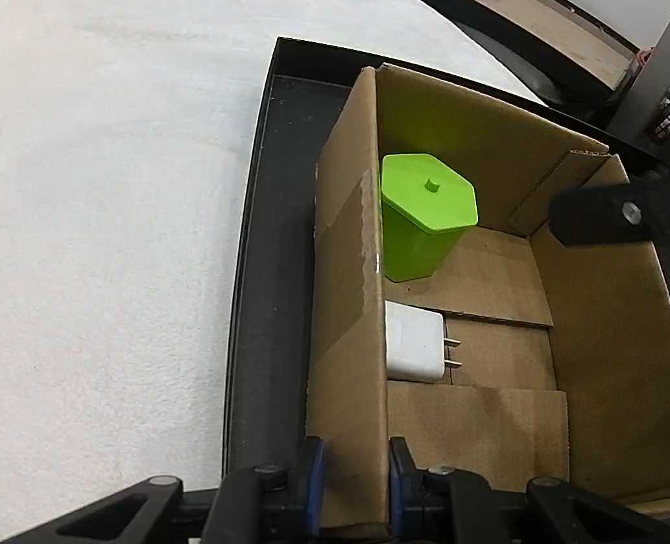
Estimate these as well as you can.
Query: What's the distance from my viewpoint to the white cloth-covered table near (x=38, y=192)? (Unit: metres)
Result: about 0.255 metres
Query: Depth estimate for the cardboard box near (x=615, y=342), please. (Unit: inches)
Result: about 8.9 inches
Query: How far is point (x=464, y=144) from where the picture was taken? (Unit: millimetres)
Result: about 258 millimetres
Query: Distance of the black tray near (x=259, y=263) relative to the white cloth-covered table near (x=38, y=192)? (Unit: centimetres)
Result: about 14.9 centimetres
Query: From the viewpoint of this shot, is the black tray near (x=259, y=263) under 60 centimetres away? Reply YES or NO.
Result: YES
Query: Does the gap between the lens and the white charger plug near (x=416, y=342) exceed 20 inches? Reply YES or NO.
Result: NO
